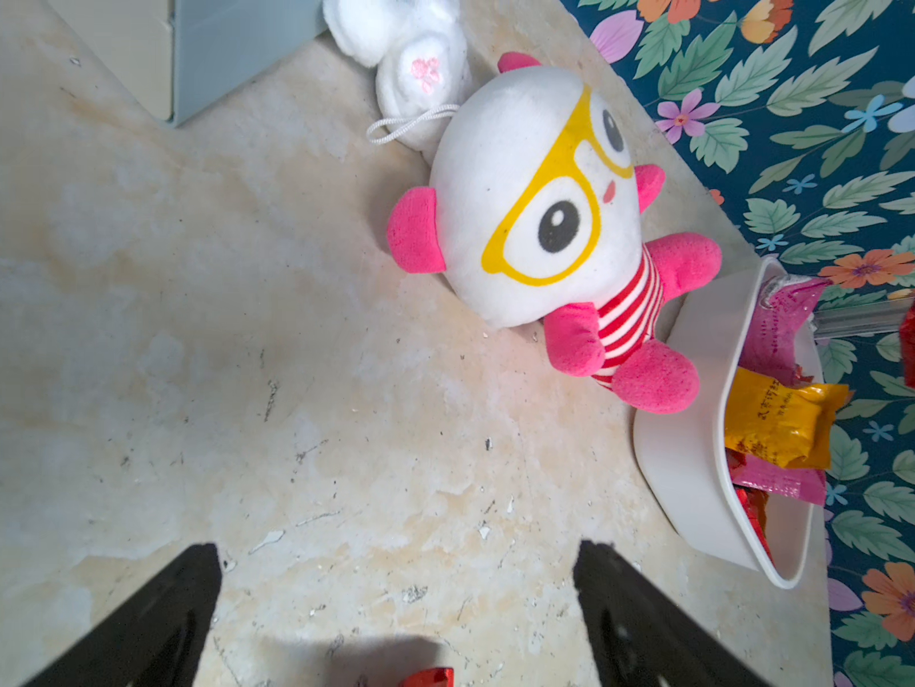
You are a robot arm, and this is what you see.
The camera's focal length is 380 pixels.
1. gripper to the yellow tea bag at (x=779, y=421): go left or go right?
right
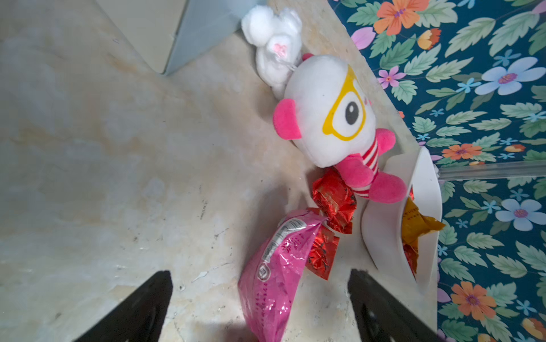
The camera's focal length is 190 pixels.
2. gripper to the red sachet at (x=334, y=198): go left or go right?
right
